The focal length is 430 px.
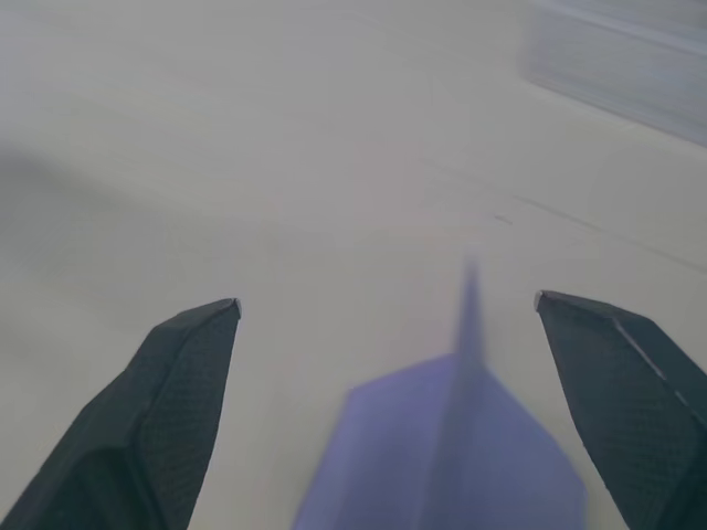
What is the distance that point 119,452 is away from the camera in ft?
0.183

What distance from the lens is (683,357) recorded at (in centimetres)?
6.6

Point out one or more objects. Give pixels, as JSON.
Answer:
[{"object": "paper", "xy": [453, 465]}]

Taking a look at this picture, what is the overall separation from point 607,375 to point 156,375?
75 mm

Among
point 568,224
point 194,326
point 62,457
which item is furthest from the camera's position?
point 568,224

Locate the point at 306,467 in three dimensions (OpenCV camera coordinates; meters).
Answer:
(-0.014, 0.062, 0.130)

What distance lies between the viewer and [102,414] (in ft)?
0.200

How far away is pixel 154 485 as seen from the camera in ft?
0.201

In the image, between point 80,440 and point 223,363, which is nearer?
point 80,440

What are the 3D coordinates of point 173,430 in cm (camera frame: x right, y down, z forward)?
(-2.8, 2.6, 6.7)

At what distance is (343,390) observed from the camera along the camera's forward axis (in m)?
0.147

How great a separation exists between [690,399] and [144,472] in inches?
3.01

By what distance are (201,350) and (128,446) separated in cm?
2.4

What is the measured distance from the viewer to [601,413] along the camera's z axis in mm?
77

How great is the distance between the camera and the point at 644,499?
2.56 inches

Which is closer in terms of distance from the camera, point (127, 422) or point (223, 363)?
point (127, 422)

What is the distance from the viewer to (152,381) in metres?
0.064

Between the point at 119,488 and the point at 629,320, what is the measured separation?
8.3 centimetres
